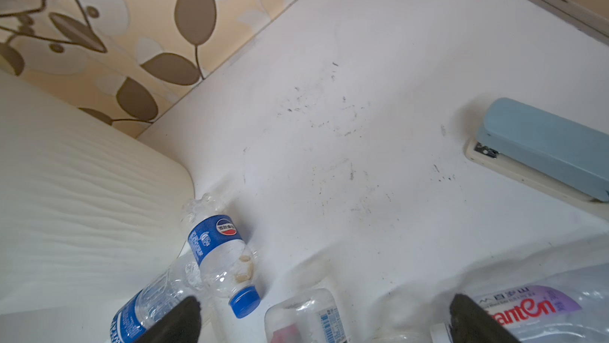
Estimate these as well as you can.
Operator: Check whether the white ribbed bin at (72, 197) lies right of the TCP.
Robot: Nope.
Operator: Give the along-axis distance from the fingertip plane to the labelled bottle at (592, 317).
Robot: Roughly 4.4 centimeters.
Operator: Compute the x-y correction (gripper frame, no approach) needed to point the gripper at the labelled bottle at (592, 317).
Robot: Right: 17.3 centimeters, down: 6.5 centimeters.
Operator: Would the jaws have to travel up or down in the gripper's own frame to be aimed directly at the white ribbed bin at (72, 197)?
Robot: Down.
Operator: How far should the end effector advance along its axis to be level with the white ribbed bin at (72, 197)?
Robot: Roughly 15.7 centimeters.
